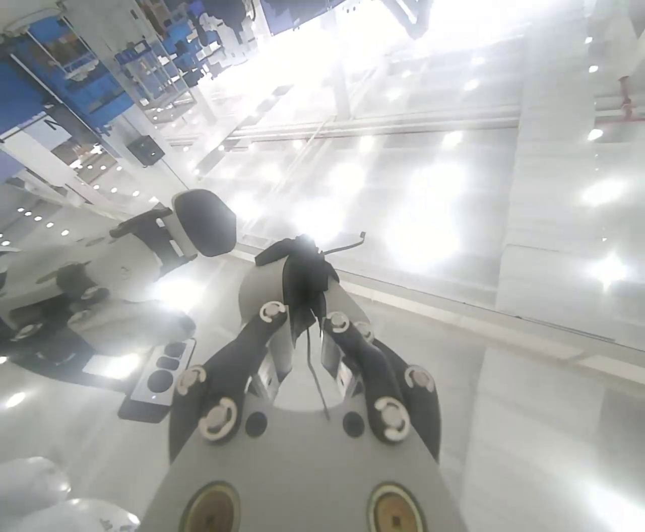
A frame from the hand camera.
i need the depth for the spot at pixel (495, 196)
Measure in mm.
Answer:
It's about 2734 millimeters away.
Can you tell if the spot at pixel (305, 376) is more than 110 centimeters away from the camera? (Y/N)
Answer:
Y
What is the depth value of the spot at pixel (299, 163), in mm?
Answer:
4426 millimeters.
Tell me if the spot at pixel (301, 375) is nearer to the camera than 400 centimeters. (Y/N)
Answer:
Y
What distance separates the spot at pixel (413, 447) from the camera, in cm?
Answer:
Its depth is about 6.1 centimeters.
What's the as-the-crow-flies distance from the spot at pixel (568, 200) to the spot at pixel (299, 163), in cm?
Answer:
Roughly 377.3 centimeters in a straight line.
